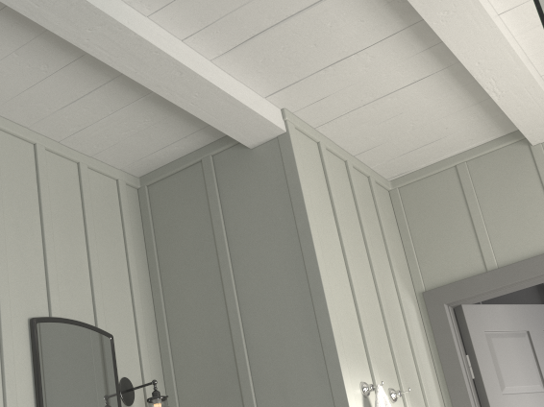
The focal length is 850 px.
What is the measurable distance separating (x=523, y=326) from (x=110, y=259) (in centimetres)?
198

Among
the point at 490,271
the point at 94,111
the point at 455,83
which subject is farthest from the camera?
the point at 490,271

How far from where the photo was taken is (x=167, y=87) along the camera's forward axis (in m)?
2.91

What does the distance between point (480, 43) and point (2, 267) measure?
1808 mm

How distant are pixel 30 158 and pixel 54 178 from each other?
0.43 feet

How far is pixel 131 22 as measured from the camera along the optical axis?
2.60m

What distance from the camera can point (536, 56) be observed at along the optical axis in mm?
3416

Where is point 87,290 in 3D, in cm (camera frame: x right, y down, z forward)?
(-69, 33, 314)

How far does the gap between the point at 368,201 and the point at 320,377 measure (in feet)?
3.69

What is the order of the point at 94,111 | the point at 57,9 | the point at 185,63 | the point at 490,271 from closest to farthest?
the point at 57,9, the point at 185,63, the point at 94,111, the point at 490,271

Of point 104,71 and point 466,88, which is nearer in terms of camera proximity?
point 104,71

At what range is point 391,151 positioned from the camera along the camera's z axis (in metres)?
3.94

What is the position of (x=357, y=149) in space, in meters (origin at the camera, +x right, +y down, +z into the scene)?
(0.37, -0.24, 3.85)

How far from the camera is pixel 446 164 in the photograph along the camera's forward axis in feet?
13.5

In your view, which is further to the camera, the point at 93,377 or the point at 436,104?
the point at 436,104

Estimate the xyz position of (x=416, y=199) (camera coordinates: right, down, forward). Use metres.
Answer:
(0.68, -0.02, 4.16)

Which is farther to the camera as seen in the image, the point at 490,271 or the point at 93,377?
the point at 490,271

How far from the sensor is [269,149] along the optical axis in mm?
3399

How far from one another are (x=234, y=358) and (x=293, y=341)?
26 cm

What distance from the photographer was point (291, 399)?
306 centimetres

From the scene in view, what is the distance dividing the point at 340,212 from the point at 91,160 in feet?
3.41

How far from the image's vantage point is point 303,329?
311 cm

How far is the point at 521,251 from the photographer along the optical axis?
151 inches
